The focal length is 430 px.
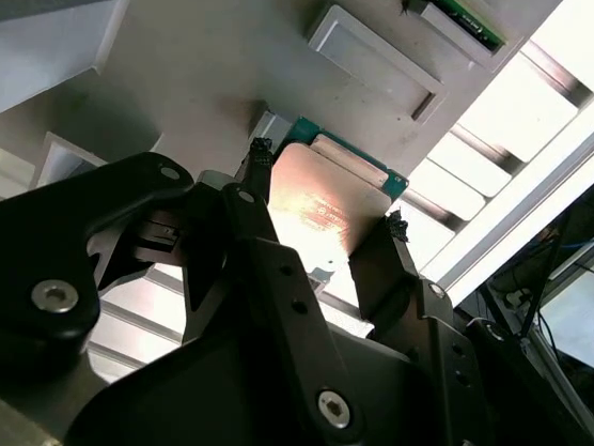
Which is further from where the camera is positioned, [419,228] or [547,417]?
[419,228]

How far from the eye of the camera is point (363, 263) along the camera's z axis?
0.15 meters

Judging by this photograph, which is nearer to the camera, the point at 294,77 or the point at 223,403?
the point at 223,403

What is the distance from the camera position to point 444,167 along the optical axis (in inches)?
8.26

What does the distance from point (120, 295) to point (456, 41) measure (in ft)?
0.73

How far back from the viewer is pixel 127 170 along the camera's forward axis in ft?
0.33

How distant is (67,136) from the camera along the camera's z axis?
194mm

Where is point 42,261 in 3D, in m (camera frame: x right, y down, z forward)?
(-0.042, 0.006, 0.068)

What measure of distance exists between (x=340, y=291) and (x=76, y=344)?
19.8cm

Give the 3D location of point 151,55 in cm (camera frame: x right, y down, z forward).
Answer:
(-6.1, -7.0, 17.5)

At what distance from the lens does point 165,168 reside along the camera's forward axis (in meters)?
0.11

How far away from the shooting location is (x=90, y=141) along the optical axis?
0.20 m

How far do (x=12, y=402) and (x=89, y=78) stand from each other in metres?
0.16

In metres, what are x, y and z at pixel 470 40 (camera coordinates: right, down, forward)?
(0.061, -0.064, 0.149)

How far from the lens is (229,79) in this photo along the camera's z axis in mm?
180

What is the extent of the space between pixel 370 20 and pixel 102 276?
13.7cm

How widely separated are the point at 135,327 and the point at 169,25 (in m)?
0.18

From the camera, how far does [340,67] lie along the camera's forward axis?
17.7 centimetres

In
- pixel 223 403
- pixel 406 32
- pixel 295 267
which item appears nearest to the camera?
pixel 223 403

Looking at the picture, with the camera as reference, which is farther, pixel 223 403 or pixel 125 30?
pixel 125 30

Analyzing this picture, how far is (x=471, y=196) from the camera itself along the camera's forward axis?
218mm

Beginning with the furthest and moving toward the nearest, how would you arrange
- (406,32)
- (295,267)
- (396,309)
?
(406,32) > (396,309) > (295,267)
